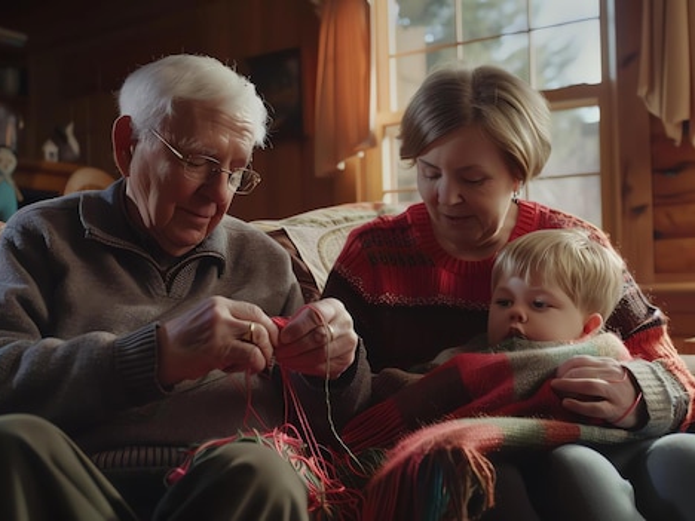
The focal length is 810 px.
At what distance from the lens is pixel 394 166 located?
140 inches

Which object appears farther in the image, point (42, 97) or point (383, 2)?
point (42, 97)

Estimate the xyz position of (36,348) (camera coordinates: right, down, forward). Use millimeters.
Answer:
(-406, 114, 1063)

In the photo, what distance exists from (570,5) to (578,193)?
73 cm

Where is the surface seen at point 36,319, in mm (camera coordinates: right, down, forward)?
(-451, 86, 1182)

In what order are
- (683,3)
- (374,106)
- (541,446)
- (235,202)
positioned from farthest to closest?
(235,202), (374,106), (683,3), (541,446)

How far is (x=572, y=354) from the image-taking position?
1294mm

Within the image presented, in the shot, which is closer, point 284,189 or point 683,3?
point 683,3

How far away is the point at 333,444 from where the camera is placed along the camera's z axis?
1.32 m

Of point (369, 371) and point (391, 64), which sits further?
point (391, 64)

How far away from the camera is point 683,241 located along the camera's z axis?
276 cm

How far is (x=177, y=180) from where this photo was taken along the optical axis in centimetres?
126

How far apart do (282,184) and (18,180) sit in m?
1.55

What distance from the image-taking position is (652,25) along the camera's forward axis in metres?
2.71

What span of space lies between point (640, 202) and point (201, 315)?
2196 mm

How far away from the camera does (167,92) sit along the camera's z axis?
127cm

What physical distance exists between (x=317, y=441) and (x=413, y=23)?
101 inches

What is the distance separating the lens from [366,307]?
1.53 meters

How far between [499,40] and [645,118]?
0.74 metres

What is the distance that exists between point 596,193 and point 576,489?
2122 mm

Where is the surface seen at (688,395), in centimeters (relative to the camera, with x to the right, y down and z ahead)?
(56, 22, 133)

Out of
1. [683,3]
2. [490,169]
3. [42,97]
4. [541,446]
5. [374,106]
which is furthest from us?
[42,97]

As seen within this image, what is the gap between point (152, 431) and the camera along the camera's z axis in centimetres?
116
